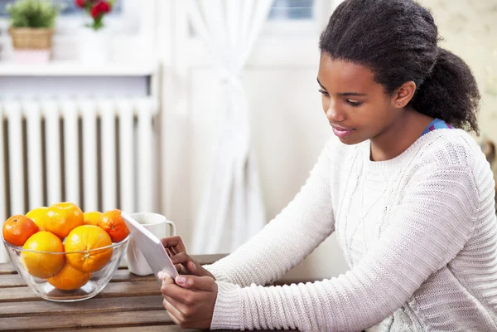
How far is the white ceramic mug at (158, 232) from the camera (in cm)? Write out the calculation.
Edges: (148, 212), (148, 275)
Physical size ≈ 12.3 cm
Size in pixels = 275 - 212 = 63 px
Focal length ≈ 1120 px
Depth = focal length * physical size / size in pixels = 1120 * 12.3 / 63 = 218.7 cm
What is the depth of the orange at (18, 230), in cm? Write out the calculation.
Edges: (6, 241), (30, 218)
Physical size ≈ 6.1 cm
Size in pixels = sqrt((30 - 6)^2 + (241 - 218)^2) = 33 px
Depth = focal length * physical size / size in pixels = 1120 * 6.1 / 33 = 207.0 cm
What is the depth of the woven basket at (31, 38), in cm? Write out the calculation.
Edges: (8, 32), (53, 32)
Physical size ≈ 15.1 cm
Size in pixels = 53 - 8 = 45 px
Depth = focal length * physical size / size in pixels = 1120 * 15.1 / 45 = 375.8 cm
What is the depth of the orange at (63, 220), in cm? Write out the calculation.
Edges: (43, 220), (83, 220)
Physical size ≈ 7.4 cm
Size in pixels = 83 - 43 = 40 px
Depth = focal length * physical size / size in pixels = 1120 * 7.4 / 40 = 207.2 cm
